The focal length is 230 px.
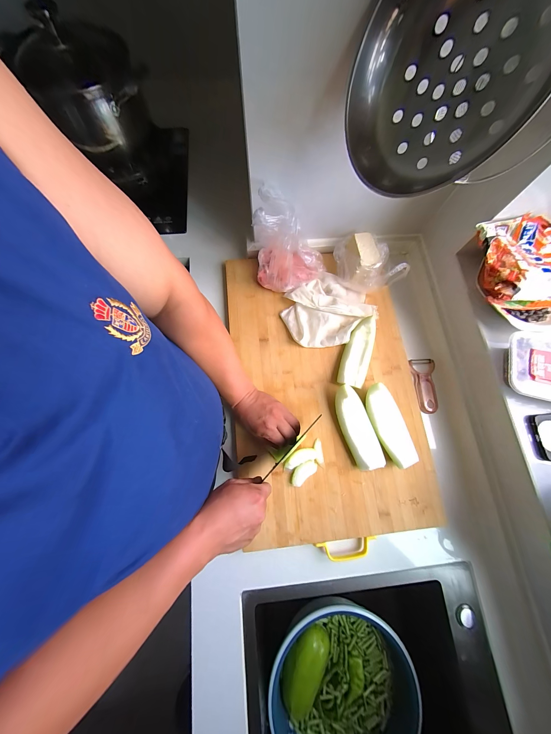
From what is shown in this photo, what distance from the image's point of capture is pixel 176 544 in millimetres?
269

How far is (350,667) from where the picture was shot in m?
0.531

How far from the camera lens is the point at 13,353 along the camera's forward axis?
124 millimetres

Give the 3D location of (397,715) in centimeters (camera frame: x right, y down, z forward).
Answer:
(26.5, 76.0, 50.6)

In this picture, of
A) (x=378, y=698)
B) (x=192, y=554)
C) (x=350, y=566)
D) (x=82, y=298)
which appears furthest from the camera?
(x=378, y=698)

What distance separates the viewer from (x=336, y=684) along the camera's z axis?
0.526 metres

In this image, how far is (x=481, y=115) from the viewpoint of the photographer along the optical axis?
0.888 ft

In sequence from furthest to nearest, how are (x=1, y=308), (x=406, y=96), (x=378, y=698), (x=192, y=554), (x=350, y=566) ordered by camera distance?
1. (x=378, y=698)
2. (x=350, y=566)
3. (x=406, y=96)
4. (x=192, y=554)
5. (x=1, y=308)

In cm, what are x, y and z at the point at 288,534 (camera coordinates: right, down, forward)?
(2.5, 32.0, 44.4)

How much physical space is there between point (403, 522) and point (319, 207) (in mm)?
792

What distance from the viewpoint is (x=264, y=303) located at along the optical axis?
21.92 inches

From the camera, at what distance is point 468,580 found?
45.6cm

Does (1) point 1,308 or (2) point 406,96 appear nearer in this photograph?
(1) point 1,308

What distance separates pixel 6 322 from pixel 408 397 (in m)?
0.603

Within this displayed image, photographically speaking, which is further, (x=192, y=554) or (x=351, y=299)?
(x=351, y=299)

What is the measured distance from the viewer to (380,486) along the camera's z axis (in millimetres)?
470

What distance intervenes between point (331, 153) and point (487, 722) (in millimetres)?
1217

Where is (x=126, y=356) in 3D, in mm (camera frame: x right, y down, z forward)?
(-110, -8, 172)

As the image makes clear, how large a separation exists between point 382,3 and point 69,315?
0.446 metres

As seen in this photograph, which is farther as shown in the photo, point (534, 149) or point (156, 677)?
point (156, 677)

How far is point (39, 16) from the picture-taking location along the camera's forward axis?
41.2 cm

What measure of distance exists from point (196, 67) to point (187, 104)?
107 mm

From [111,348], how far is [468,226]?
0.713 m
